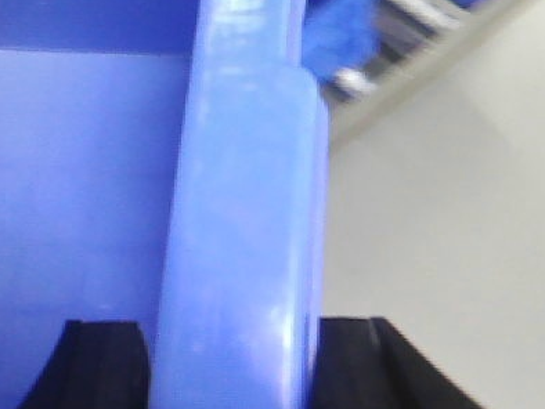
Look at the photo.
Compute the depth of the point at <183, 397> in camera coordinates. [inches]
Depth: 3.7 in.
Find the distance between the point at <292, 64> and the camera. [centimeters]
That's 11.6 cm.
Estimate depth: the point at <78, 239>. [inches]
That's 11.3 in.
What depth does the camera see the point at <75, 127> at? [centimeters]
Depth: 28.7 cm.
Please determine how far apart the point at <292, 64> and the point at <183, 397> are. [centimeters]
About 5.7 cm.
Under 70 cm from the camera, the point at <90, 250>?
Yes.
